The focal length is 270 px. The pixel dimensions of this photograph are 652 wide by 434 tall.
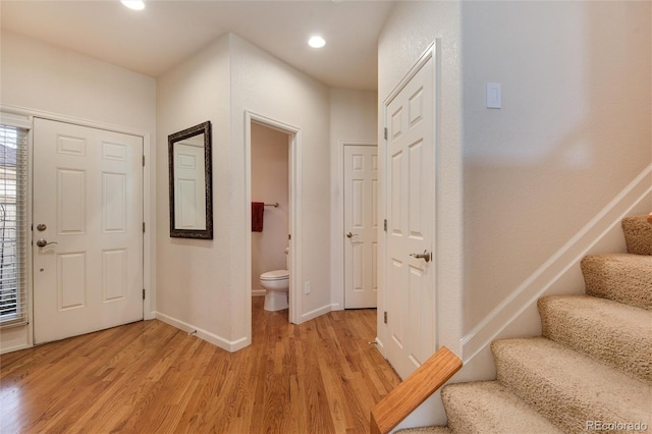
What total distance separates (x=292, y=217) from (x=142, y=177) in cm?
167

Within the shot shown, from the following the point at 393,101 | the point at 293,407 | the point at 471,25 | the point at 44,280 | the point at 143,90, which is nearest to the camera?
the point at 471,25

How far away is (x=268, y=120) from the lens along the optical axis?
246cm

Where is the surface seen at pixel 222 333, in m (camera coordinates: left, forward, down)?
(0.87, 2.26, 0.98)

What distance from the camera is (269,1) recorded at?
6.27 ft

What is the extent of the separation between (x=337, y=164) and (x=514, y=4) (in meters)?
2.06

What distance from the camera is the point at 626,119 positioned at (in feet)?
4.27

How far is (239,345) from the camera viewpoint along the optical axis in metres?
2.22

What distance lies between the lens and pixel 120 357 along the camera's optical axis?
82.6 inches

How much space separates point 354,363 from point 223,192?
1695 millimetres

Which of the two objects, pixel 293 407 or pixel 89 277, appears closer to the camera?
pixel 293 407

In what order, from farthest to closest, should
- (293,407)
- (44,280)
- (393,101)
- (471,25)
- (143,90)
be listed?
(143,90) > (44,280) > (393,101) > (293,407) > (471,25)

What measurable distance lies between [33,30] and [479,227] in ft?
11.6

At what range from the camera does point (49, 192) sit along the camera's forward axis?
2.34 metres

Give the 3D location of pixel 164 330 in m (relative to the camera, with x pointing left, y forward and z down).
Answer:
(1.56, 2.61, 1.10)

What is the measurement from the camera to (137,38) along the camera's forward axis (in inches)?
90.0

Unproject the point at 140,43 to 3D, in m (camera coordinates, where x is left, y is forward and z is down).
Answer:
(1.62, 2.35, -1.52)

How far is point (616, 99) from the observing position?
4.25ft

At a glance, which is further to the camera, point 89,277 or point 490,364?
point 89,277

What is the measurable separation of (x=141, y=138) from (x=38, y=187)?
0.95 m

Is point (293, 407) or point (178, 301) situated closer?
point (293, 407)

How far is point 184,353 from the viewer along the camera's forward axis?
2.16m

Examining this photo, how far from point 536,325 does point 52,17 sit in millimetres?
3716
